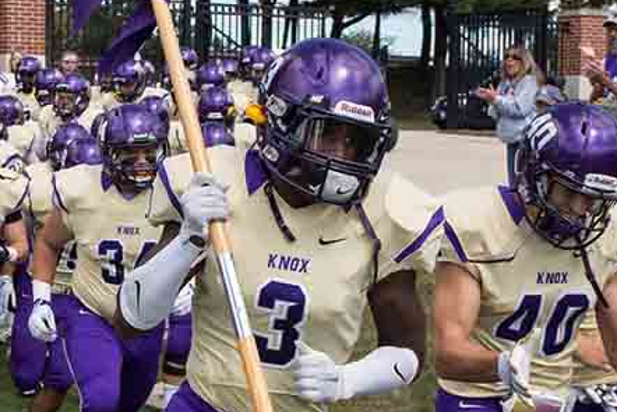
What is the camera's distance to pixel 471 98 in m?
26.1

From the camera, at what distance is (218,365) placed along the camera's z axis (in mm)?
3784

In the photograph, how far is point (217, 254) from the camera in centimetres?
351

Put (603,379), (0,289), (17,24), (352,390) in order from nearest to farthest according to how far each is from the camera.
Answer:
(352,390) < (603,379) < (0,289) < (17,24)

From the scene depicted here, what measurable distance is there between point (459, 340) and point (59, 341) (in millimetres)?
3253

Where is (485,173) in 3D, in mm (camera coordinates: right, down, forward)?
(2278, -417, 17696)

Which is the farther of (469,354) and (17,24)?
(17,24)

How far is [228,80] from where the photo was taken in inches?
521

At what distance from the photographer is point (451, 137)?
2371 cm

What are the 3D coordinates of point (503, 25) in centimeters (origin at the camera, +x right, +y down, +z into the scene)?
(369, -341, 2610)

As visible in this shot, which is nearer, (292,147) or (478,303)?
(292,147)

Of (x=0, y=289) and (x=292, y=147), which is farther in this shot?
(x=0, y=289)

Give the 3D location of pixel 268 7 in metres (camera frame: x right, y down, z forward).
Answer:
(-0.75, -3.79, 26.70)

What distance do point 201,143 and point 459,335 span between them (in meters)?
1.08

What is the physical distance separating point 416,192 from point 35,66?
10.4 m

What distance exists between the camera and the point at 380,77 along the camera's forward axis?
366 centimetres

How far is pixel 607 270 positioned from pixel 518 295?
0.34 m

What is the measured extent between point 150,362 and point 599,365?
7.41 ft

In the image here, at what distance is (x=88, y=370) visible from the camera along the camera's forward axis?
626 cm

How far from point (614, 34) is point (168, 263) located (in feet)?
24.0

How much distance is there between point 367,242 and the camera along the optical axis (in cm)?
370

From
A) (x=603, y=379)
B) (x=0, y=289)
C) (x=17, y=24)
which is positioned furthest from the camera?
(x=17, y=24)

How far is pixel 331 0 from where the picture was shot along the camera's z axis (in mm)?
35396
